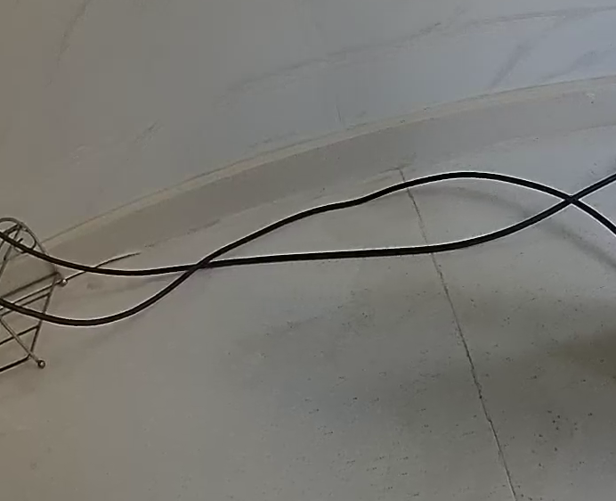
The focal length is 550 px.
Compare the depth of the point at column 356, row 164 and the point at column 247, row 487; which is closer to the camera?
point at column 247, row 487
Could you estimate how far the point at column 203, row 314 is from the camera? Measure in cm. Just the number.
35.1
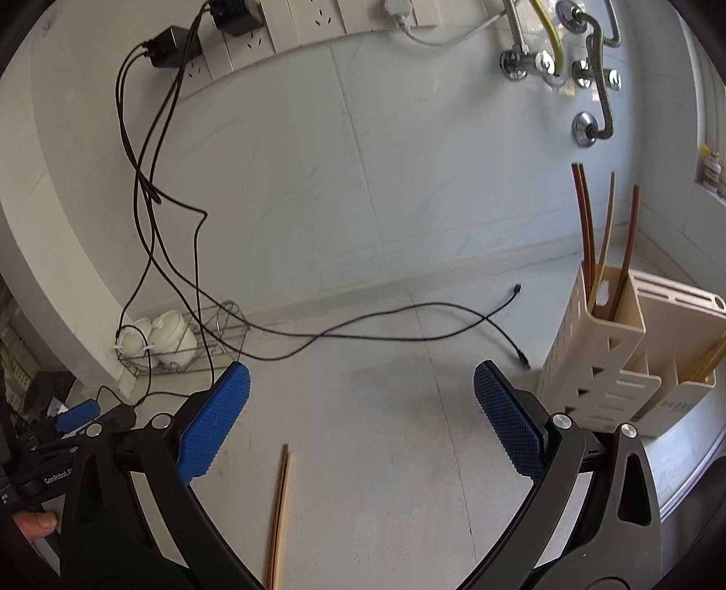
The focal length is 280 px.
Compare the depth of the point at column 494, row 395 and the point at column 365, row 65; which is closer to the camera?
point at column 494, row 395
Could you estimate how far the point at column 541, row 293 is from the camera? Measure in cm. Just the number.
38.6
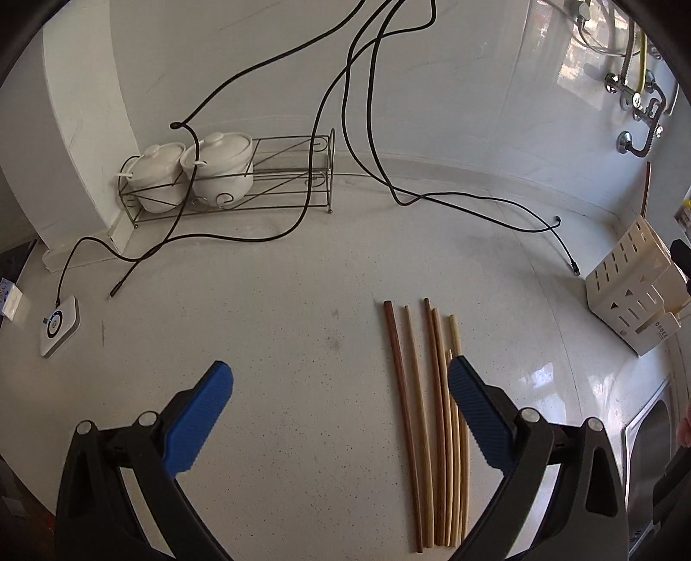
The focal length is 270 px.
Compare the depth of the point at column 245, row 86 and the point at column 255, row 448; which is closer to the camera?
point at column 255, row 448
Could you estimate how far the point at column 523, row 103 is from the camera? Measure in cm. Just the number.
26.6
